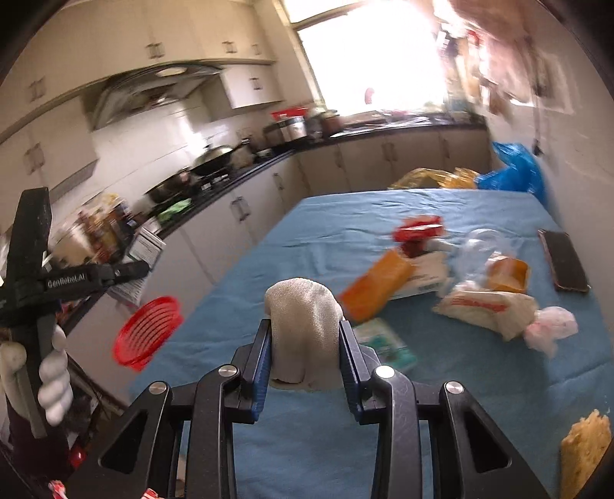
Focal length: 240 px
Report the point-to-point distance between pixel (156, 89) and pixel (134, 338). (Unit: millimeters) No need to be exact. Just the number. 1393
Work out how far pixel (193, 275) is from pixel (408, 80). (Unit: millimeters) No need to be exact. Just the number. 2162
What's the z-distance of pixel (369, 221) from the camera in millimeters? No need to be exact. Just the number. 505
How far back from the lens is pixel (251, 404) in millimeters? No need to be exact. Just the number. 67
